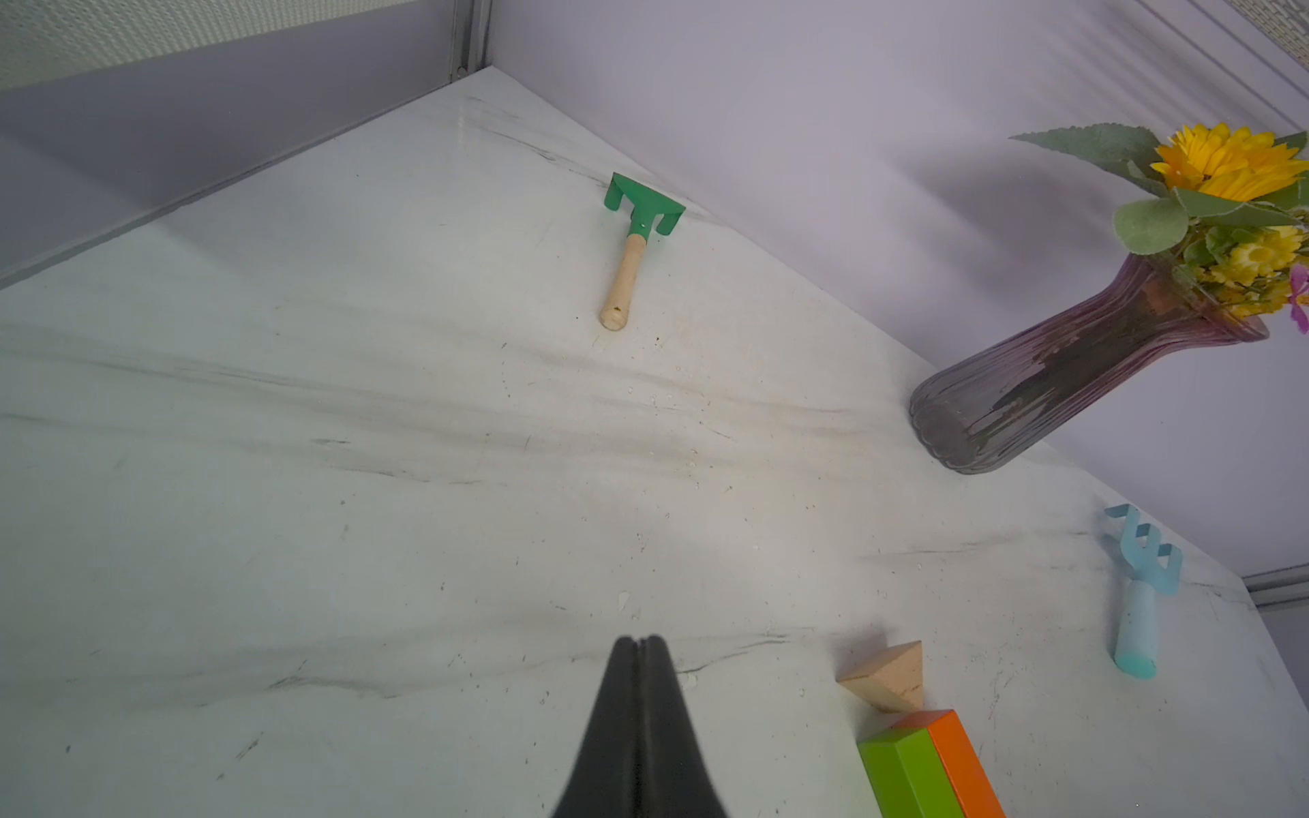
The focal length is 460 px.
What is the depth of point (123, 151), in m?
0.28
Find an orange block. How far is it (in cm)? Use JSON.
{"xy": [970, 782], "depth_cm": 26.0}
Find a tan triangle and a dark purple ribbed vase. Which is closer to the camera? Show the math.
Tan triangle: at (883, 679), depth ~ 27.3 cm
Dark purple ribbed vase: at (1002, 399), depth ~ 40.9 cm
Comparison: 27.3 < 40.9
Answer: tan triangle
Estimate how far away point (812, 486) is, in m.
0.37
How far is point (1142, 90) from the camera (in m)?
0.38
